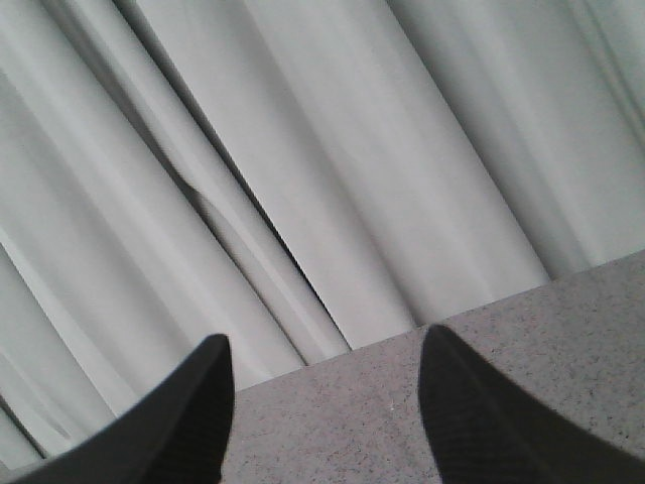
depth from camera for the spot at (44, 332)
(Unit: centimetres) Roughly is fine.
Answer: Maybe 80 cm.
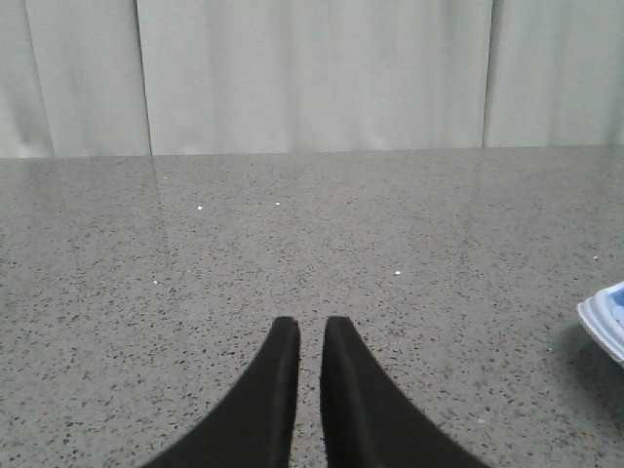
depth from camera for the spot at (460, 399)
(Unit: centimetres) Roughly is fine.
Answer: Maybe 22 cm.
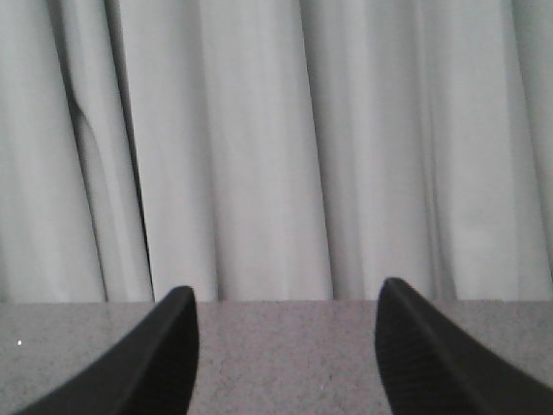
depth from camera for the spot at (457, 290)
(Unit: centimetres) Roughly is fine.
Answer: Maybe 65 cm.
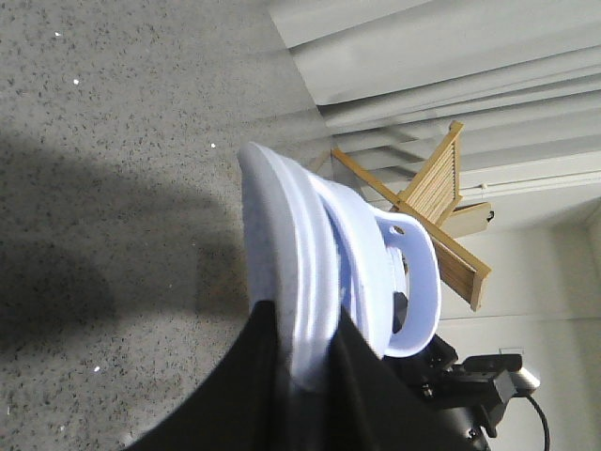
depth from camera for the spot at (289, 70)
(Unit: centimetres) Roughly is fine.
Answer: Maybe 75 cm.
